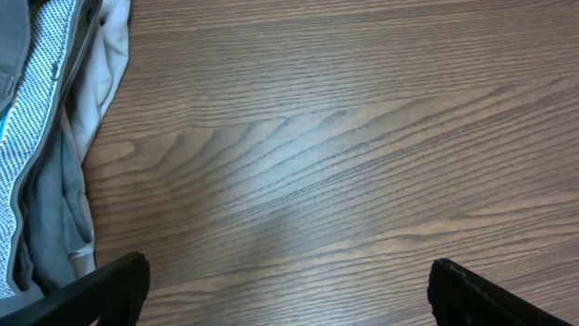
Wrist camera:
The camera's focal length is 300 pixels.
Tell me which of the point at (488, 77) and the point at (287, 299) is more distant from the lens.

The point at (488, 77).

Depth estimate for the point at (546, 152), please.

31.4 centimetres.

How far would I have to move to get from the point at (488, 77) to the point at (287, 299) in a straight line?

30.0 centimetres.

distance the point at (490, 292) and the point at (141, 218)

24.3 centimetres.

